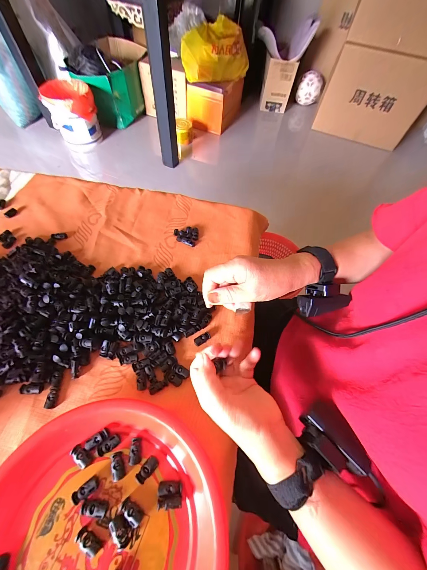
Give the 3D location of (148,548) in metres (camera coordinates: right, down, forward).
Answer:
(-0.069, 0.277, 0.240)

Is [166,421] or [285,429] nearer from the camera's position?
[285,429]

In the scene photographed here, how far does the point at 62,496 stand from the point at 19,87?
78.43 inches

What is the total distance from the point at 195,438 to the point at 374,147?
7.849 feet

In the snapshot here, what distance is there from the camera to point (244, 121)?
1800mm

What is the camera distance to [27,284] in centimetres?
35.9

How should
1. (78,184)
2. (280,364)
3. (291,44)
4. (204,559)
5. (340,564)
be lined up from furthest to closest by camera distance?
(291,44), (78,184), (280,364), (204,559), (340,564)

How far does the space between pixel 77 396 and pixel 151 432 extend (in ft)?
0.402

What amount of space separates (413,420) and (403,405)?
13 millimetres

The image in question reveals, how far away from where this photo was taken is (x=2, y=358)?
12.51 inches

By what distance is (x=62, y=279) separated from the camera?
388 mm

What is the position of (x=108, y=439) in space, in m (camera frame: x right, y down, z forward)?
(-0.128, 0.189, 0.278)

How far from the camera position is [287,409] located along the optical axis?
0.330 meters

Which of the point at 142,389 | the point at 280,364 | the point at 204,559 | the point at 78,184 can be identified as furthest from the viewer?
the point at 78,184

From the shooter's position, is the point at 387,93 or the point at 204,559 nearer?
the point at 204,559

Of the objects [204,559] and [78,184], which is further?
[78,184]

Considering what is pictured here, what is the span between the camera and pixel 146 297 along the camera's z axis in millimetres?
380

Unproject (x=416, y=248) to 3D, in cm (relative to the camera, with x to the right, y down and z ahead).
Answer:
(21.0, -3.7, 23.7)

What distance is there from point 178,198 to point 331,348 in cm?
44.0

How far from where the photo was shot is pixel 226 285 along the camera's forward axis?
1.012ft

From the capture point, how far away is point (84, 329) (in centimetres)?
34.4

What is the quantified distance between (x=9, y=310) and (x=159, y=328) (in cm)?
23.1

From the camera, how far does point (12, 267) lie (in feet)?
1.322
